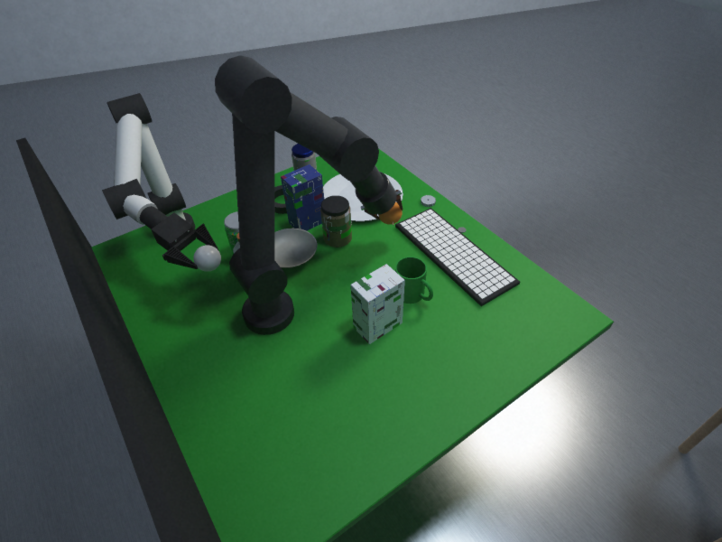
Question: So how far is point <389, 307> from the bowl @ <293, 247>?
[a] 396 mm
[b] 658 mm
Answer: [a] 396 mm

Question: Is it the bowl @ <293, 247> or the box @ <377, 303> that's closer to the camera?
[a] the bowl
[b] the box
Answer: [b] the box

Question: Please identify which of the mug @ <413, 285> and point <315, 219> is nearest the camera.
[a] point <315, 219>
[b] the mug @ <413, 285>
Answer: [b] the mug @ <413, 285>

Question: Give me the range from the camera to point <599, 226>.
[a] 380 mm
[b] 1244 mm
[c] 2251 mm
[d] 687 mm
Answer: [c] 2251 mm

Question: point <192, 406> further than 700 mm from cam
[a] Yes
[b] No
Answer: [a] Yes

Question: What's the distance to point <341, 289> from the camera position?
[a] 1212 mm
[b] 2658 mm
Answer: [a] 1212 mm

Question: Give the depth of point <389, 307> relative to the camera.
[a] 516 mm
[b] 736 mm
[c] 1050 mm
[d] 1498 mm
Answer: [c] 1050 mm

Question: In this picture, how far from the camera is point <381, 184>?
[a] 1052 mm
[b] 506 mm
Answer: [a] 1052 mm

